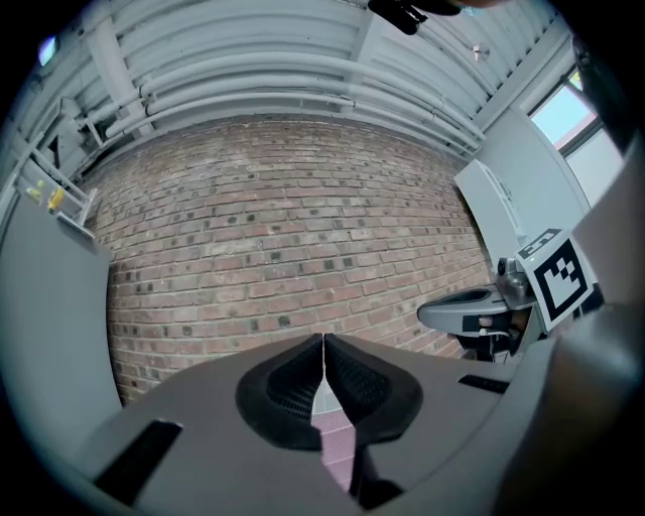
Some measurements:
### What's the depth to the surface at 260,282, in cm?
52.0 cm or so.

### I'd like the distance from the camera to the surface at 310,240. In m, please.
About 0.607 m.

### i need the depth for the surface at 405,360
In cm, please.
I'd say 6.5 cm.

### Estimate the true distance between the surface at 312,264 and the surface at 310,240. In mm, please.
Best guess: 101 mm.

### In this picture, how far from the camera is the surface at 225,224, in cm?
Its depth is about 55.3 cm.

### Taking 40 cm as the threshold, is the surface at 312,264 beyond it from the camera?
yes

